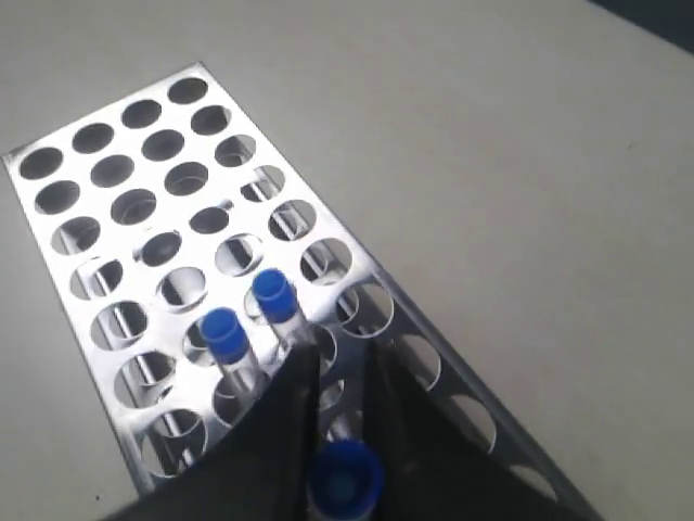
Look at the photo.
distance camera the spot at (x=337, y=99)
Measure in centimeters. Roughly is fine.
around 39 cm

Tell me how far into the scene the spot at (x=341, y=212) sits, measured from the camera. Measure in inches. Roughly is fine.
around 13 in

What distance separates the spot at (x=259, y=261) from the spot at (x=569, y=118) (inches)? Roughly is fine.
around 10 in

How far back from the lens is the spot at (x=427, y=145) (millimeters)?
around 361 mm

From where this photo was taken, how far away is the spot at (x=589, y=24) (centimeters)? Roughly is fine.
around 41 cm

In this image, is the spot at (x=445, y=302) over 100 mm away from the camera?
yes

